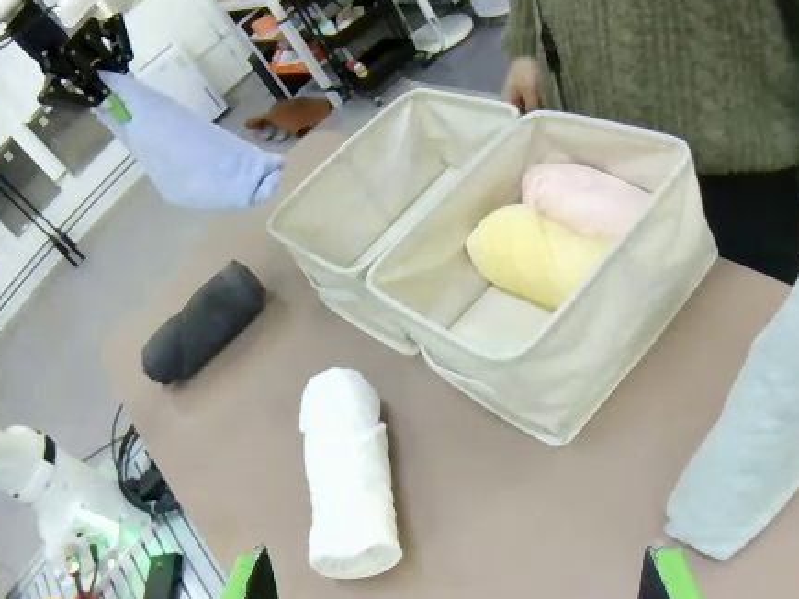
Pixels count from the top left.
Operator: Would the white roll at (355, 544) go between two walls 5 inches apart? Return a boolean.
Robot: true
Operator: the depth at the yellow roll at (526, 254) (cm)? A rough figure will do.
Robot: 67
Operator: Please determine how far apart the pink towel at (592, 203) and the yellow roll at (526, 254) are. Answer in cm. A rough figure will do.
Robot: 9
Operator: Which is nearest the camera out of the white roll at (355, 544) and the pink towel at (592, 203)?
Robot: white roll
